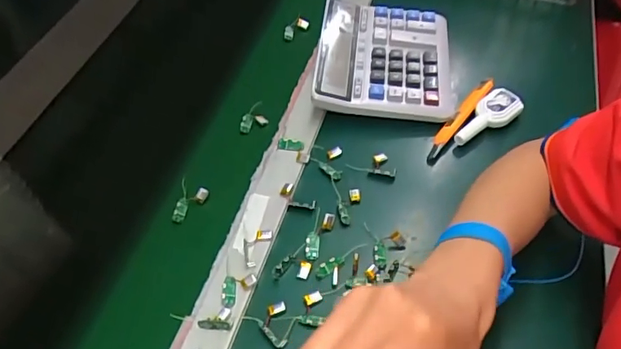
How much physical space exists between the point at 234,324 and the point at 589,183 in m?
0.300

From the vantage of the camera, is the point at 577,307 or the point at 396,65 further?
the point at 396,65

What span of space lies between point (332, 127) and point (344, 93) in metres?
0.039

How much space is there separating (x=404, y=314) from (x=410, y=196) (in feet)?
0.971

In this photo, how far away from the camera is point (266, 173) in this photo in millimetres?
543

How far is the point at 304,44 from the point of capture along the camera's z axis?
75.5 cm

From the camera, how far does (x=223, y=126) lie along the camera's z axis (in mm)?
908

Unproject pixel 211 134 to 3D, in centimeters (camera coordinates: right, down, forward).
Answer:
(-17.4, -7.0, 90.8)

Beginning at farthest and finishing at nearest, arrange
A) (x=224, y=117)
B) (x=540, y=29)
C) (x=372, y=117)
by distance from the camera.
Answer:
(x=224, y=117)
(x=540, y=29)
(x=372, y=117)

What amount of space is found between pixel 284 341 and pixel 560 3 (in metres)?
0.577

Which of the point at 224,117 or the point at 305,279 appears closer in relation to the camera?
the point at 305,279

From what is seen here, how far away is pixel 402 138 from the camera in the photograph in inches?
21.28

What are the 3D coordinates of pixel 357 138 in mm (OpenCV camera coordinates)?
(52, -39, 541)

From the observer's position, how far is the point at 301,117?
56.2 cm

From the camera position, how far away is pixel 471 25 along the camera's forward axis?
0.689 m

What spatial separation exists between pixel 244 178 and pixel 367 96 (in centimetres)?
46.6

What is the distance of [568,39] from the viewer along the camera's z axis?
669 mm

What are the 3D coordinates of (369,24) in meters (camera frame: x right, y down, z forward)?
(0.074, -0.183, 0.623)

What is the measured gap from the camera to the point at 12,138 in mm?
1233

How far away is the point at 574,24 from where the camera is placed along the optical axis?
2.196 ft

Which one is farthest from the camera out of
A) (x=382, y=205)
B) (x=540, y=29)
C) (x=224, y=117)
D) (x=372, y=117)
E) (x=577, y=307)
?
(x=224, y=117)

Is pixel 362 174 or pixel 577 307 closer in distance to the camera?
pixel 577 307

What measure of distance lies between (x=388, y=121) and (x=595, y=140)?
0.239 meters
